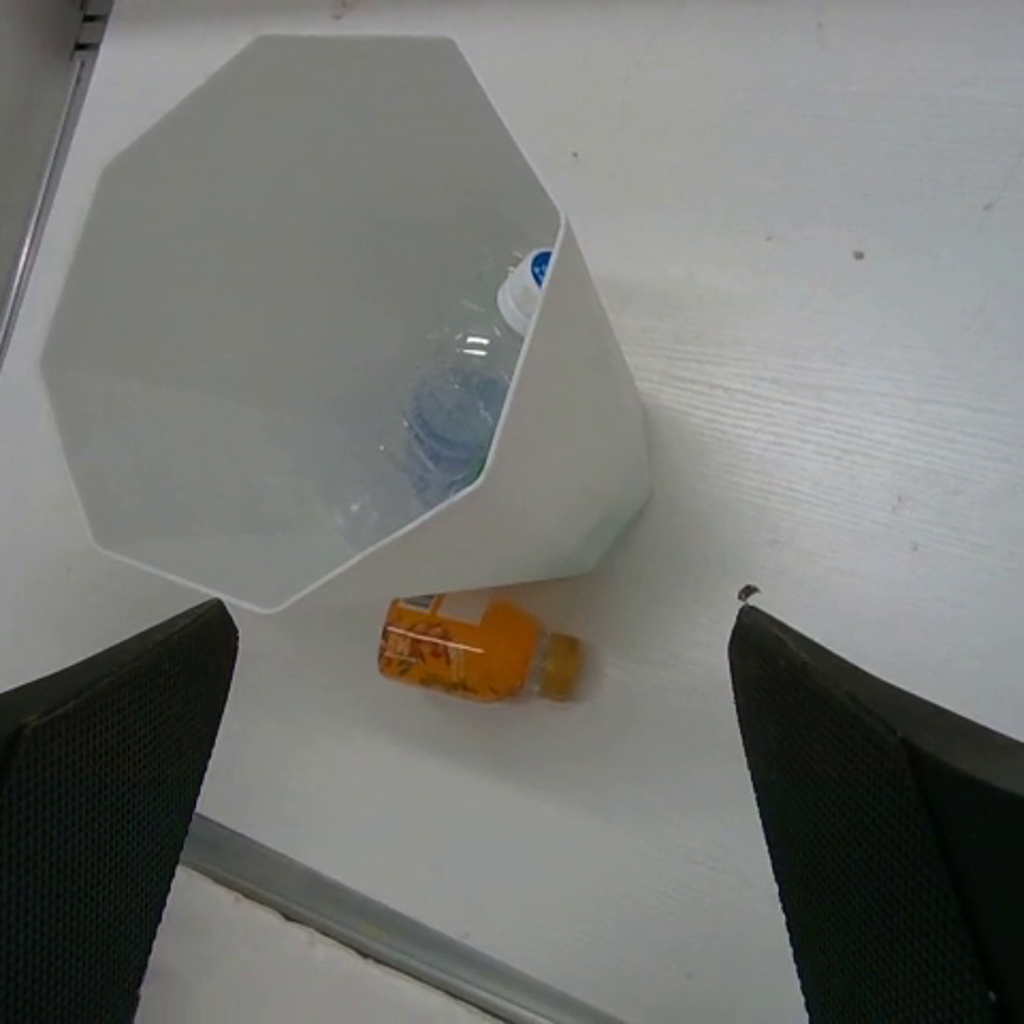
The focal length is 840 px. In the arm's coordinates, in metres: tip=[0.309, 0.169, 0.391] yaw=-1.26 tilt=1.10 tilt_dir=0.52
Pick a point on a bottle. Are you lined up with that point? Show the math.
Bottle: at (464, 645)
Spot straight below the gripper: (743, 657)
Gap right in the image ~ -0.153 m
Gap up in the image ~ 0.005 m
Image right, in the arm's axes = (cos(yaw), sin(yaw)) = (cos(-1.26), sin(-1.26)) = (0.306, -0.952)
Image up, in the arm's axes = (-sin(yaw), cos(yaw)) = (0.952, 0.306)
Move = gap right * image right + gap up * image up = -0.153 * (0.306, -0.952) + 0.005 * (0.952, 0.306) = (-0.042, 0.147) m
New position = tip + move = (0.309, 0.169) + (-0.042, 0.147) = (0.267, 0.316) m
Length of the move = sqrt((-0.042)**2 + 0.147**2) = 0.153 m
Lined up (within 0.02 m)? 0.153 >= 0.02, so no
